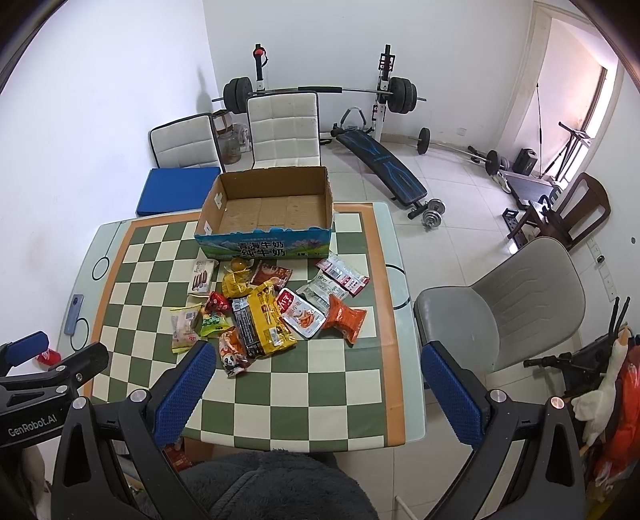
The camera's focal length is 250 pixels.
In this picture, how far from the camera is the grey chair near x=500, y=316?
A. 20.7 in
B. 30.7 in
B.

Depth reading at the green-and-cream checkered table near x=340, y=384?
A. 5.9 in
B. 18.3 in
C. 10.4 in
B.

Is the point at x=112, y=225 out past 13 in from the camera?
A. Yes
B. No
A.

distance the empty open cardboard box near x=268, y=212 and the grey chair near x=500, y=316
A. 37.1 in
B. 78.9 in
A.

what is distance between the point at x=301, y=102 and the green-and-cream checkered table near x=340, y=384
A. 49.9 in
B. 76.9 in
A.

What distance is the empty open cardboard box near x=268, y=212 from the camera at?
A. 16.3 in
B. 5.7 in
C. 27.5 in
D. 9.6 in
C.

